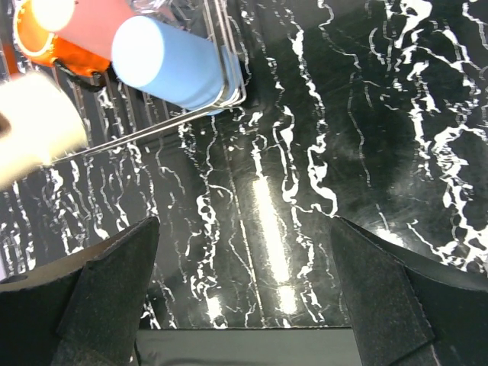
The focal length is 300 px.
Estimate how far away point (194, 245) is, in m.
0.451
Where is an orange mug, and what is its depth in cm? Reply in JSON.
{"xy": [41, 46], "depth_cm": 36.9}
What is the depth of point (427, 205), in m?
0.328
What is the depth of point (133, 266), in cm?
11.6
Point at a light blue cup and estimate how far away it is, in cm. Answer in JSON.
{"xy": [162, 60], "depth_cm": 25.5}
